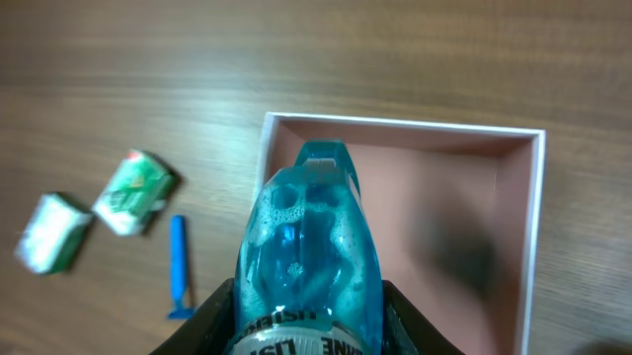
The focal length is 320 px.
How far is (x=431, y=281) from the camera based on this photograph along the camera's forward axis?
0.968 feet

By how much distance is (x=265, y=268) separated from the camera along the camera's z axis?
7.5cm

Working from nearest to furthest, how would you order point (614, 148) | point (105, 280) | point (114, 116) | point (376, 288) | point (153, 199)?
point (376, 288) → point (614, 148) → point (153, 199) → point (105, 280) → point (114, 116)

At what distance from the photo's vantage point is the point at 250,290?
2.97 inches

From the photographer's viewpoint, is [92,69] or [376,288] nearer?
[376,288]

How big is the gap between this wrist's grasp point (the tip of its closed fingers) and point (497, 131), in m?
0.181

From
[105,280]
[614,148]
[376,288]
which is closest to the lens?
[376,288]

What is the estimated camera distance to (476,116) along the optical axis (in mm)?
302

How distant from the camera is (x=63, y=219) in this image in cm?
37.7

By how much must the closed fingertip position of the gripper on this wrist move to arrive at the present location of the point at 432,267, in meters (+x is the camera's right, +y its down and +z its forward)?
(0.110, 0.050, 0.201)

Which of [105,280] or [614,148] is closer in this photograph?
[614,148]

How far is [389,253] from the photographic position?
0.307 meters

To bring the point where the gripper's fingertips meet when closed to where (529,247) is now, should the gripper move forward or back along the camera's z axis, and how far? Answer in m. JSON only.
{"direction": "forward", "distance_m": 0.106}

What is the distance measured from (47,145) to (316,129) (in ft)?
1.302

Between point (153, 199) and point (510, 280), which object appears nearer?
point (510, 280)

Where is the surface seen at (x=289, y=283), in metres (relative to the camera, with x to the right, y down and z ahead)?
(-0.005, 0.024, 0.072)

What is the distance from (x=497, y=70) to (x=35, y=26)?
61.8 centimetres

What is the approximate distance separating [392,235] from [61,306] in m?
0.414

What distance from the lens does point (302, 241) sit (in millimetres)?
75

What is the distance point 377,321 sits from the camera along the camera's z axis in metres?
0.079

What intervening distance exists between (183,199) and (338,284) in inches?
13.20

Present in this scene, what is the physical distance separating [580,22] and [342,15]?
222 mm

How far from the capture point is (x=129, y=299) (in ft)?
1.225

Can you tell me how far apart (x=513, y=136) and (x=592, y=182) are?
12.4cm

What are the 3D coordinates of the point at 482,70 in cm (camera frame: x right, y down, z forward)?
(16.3, -10.2, 30.6)

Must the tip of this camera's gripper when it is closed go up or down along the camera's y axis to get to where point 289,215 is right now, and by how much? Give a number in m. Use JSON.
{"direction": "up", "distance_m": 0.025}

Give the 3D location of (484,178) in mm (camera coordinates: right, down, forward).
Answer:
(157, 2, 293)
